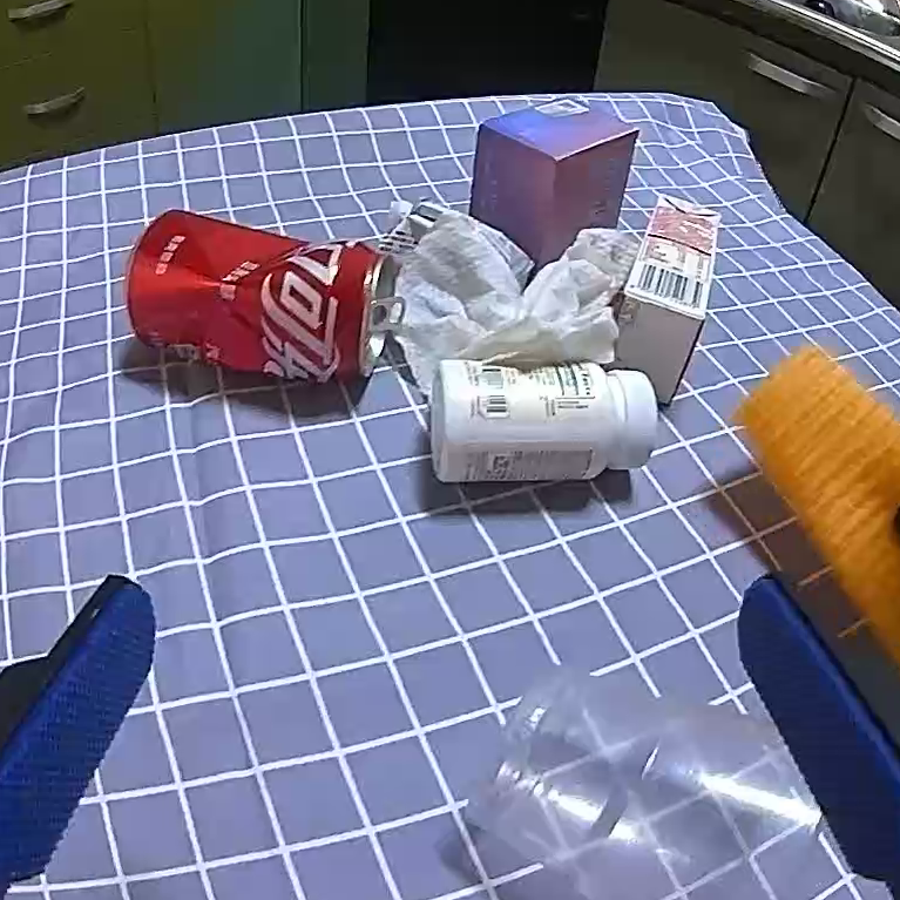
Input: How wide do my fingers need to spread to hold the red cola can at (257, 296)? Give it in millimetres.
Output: 64 mm
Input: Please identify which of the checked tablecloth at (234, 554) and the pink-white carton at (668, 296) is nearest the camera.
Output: the checked tablecloth
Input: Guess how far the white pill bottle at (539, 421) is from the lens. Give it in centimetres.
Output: 26.2 cm
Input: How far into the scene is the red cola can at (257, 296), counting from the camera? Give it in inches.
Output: 11.2 in
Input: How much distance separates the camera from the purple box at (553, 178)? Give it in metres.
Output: 0.349 m
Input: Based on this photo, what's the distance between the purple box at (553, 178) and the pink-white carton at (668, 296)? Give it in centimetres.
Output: 9.0 cm
